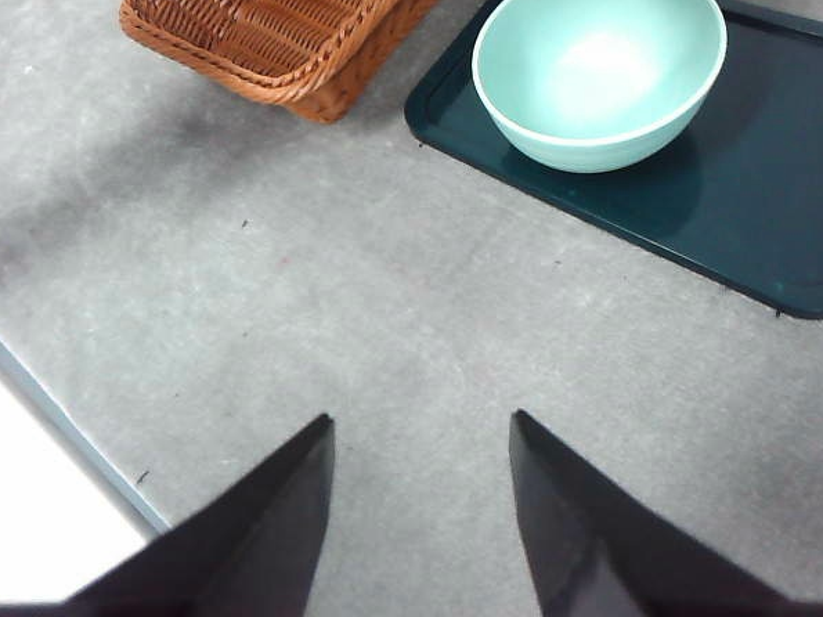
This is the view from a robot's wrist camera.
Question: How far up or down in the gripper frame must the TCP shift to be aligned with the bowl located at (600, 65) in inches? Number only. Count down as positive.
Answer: -2.3

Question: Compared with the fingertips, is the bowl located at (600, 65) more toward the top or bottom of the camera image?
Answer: top

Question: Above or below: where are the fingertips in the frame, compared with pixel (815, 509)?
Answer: above

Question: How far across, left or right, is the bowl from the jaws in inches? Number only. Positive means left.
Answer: -4.1

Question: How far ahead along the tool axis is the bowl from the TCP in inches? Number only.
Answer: 10.8

